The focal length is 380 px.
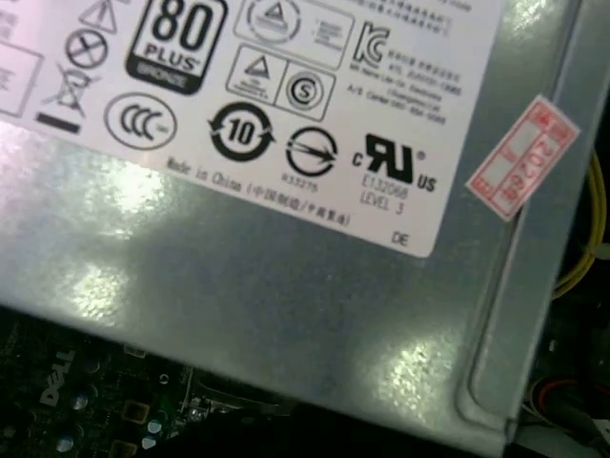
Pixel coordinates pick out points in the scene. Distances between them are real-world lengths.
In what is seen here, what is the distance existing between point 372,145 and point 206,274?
2.4 centimetres

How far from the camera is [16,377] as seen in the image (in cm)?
17.2

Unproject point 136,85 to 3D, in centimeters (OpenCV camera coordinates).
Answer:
(-1.9, -1.7, 4.2)

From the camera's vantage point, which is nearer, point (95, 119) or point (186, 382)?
point (95, 119)

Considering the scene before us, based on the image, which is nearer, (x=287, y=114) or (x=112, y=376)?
(x=287, y=114)

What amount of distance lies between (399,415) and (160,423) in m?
0.162

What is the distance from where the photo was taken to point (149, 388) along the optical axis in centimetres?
17.6

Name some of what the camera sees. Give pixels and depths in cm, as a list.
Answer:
- red-bordered numbered sticker [523,157]: 4.5 cm
- grey metal power-supply housing [287,316]: 4.2 cm

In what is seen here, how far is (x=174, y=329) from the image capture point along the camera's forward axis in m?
0.041

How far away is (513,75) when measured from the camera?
0.149 feet

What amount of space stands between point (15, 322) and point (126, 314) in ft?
0.584

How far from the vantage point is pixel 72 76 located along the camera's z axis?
0.041 meters

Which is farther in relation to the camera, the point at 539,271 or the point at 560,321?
the point at 560,321

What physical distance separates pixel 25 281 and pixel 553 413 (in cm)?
20.4

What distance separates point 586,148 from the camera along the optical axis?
4.6 cm

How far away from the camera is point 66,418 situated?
172 millimetres

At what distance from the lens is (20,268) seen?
1.58 inches

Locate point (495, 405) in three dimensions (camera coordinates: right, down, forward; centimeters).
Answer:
(2.2, 2.0, 4.4)
